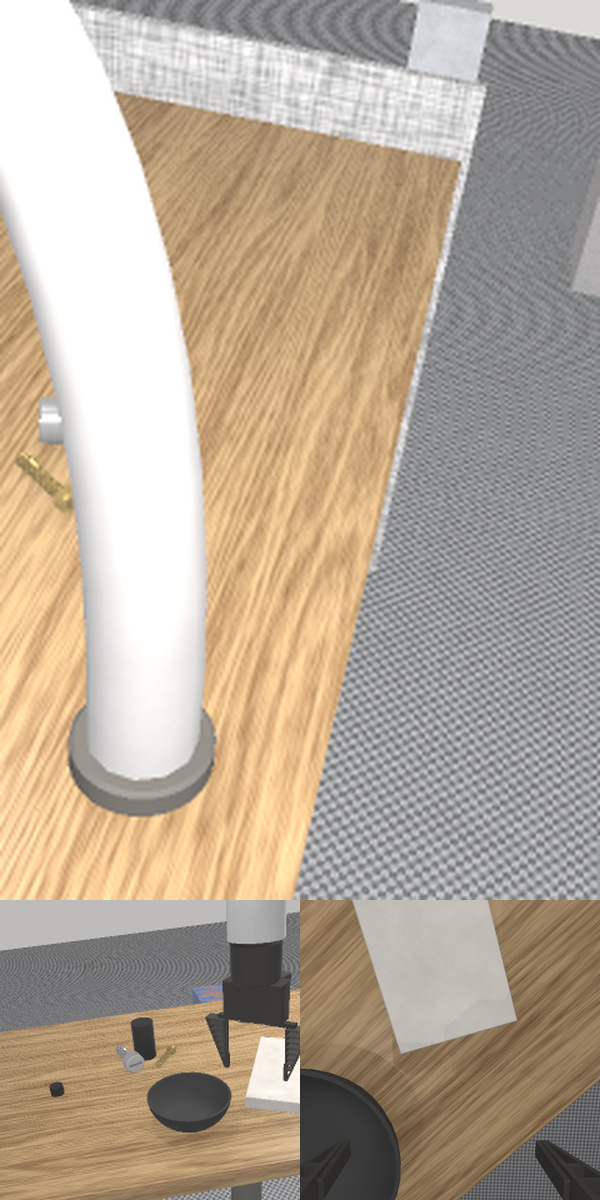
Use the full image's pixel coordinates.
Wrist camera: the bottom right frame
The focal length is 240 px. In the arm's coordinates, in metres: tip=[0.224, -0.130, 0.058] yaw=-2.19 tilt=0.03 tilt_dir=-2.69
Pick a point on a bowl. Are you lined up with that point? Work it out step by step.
Bowl: pixel (328, 1121)
Where the gripper would land: (438, 1084)
Error right in the picture ≈ -0.088 m
Error up in the picture ≈ -0.028 m
Picture right, in the arm's axes = (cos(yaw), sin(yaw)) = (cos(-2.19), sin(-2.19)) = (-0.580, -0.814)
Picture up, in the arm's axes = (-sin(yaw), cos(yaw)) = (0.814, -0.580)
Move = error right × picture right + error up × picture up = -0.088 × (-0.580, -0.814) + (-0.028) × (0.814, -0.580) = (0.028, 0.088) m
New position = tip + move = (0.224, -0.130) + (0.028, 0.088) = (0.252, -0.042) m
Distance to move = √(0.028² + 0.088²) = 0.092 m
Lined up (within 0.02 m)? 0.092 ≥ 0.02, so no
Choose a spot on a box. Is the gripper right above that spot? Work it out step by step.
Box: pixel (433, 956)
Where the gripper would land: (438, 1084)
Error right in the picture ≈ -0.003 m
Error up in the picture ≈ 0.095 m
Picture right, in the arm's axes = (cos(yaw), sin(yaw)) = (cos(-2.19), sin(-2.19)) = (-0.580, -0.814)
Picture up, in the arm's axes = (-sin(yaw), cos(yaw)) = (0.814, -0.580)
Move = error right × picture right + error up × picture up = -0.003 × (-0.580, -0.814) + 0.095 × (0.814, -0.580) = (0.079, -0.053) m
New position = tip + move = (0.224, -0.130) + (0.079, -0.053) = (0.303, -0.183) m
Distance to move = √(0.079² + (-0.053)²) = 0.095 m
Lined up (within 0.02 m)? 0.095 ≥ 0.02, so no
